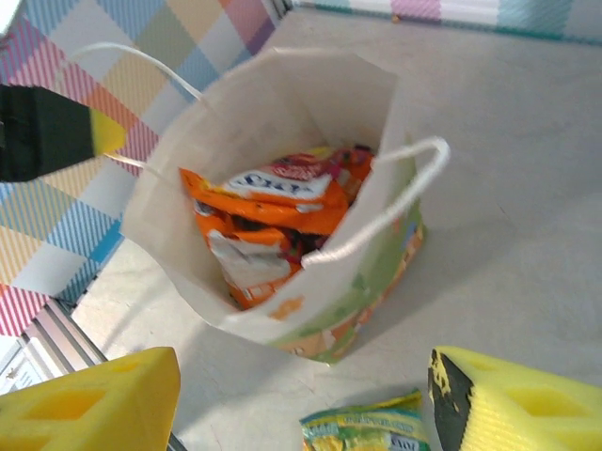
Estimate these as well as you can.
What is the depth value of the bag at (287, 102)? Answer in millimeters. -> 345mm
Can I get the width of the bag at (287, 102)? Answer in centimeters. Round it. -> 28cm
